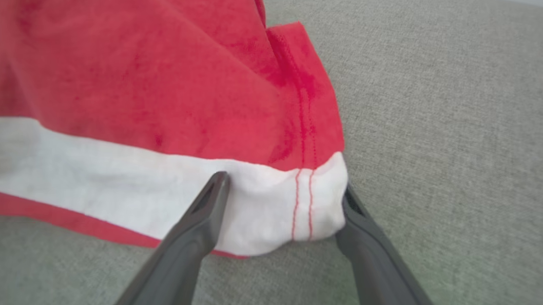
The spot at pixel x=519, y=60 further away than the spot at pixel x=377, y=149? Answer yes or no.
yes

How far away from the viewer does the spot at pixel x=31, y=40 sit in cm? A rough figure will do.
Around 12 centimetres.

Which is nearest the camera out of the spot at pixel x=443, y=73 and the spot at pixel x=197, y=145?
Closer: the spot at pixel x=197, y=145

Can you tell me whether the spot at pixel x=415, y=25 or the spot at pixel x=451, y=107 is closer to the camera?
I'd say the spot at pixel x=451, y=107.

